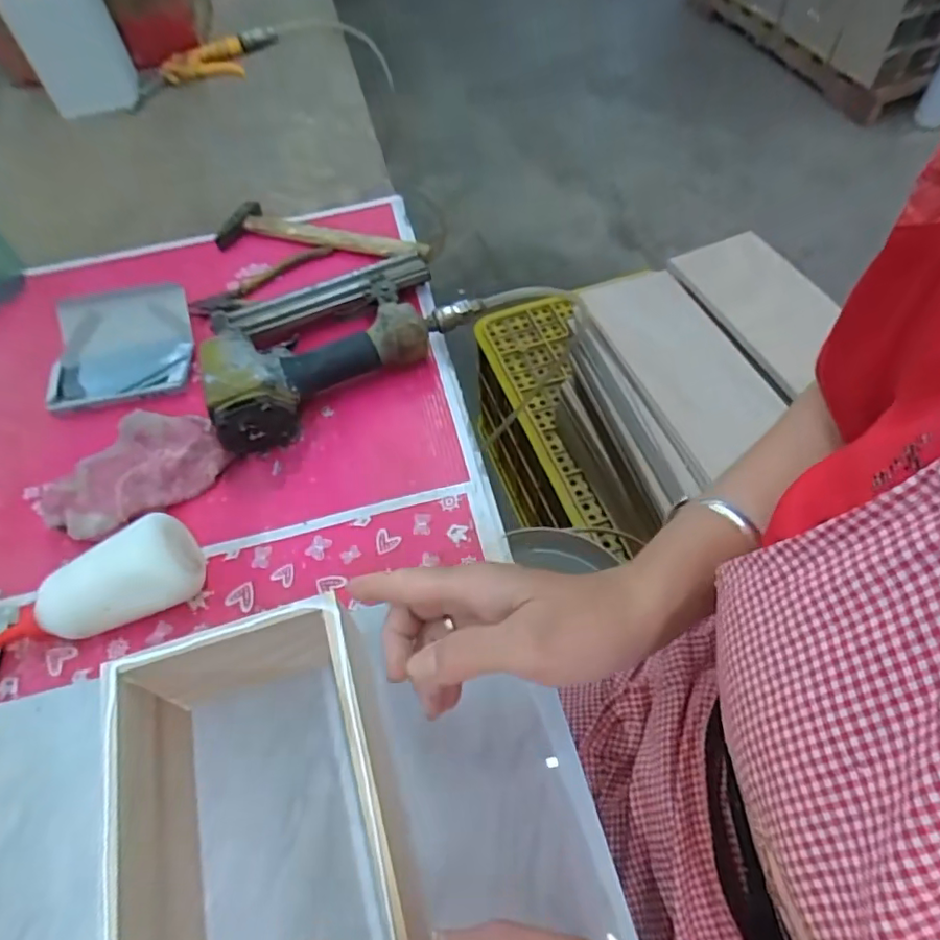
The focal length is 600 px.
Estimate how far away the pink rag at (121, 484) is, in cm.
49.3
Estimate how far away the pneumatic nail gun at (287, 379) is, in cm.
55.3
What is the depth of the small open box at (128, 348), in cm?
57.3
